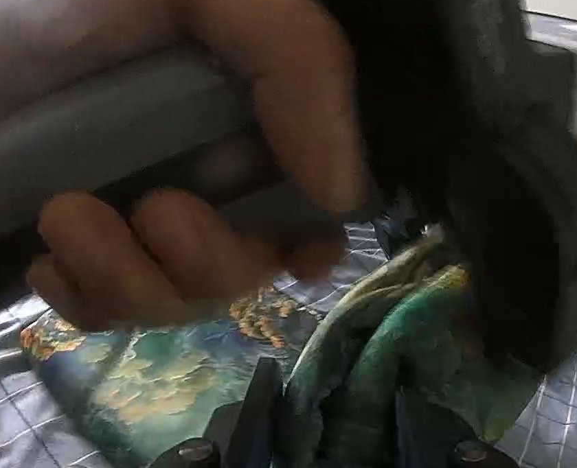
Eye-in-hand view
Give the depth of the point at 55,153 relative to the camera. [m]
0.079 m
how far away is the point at 178,228 from the point at 208,167
[m]
0.015 m
For my depth test, please say which of the point at 112,396 and the point at 208,167 is the farther object.
the point at 112,396
